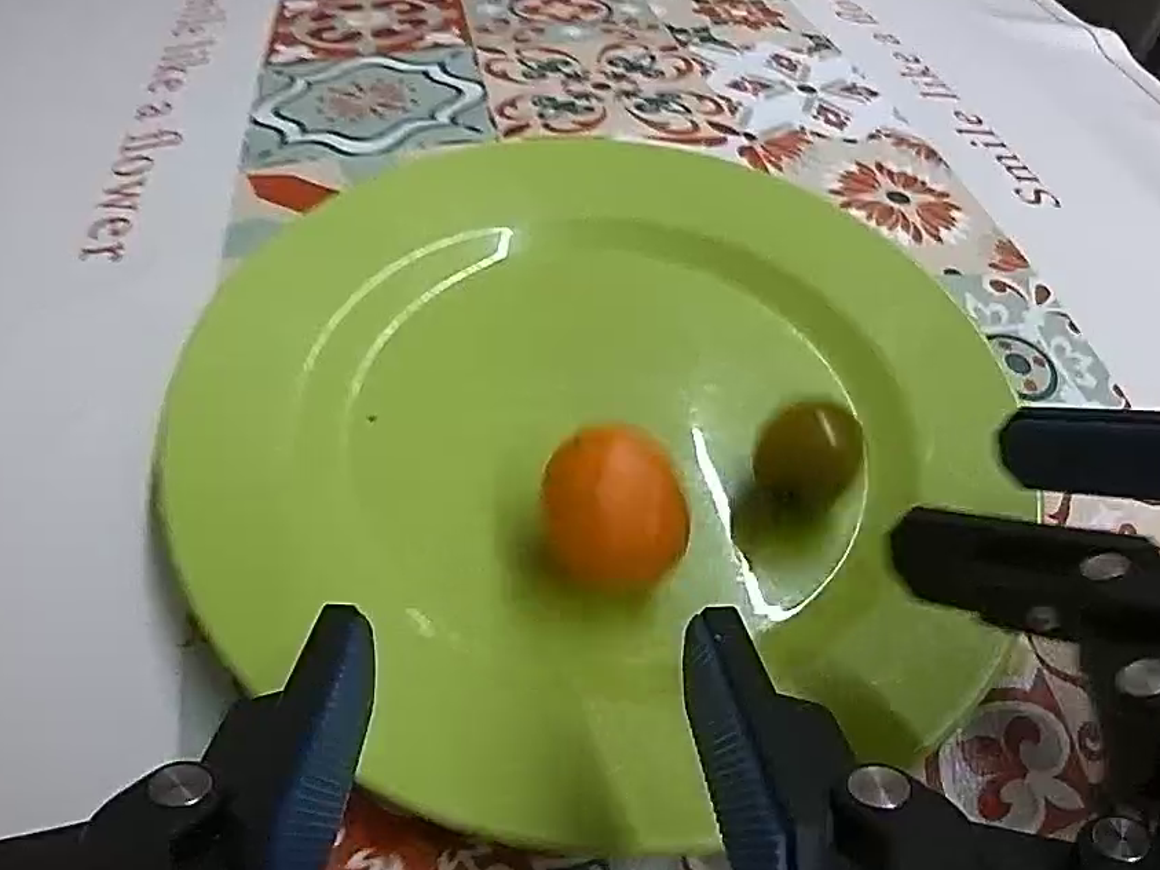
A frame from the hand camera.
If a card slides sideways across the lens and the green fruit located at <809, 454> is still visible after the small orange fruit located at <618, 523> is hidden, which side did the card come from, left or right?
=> left
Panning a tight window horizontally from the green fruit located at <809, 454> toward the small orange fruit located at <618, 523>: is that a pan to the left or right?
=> left
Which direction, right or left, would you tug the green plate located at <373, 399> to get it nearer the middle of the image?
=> right
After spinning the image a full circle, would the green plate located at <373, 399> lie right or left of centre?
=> left
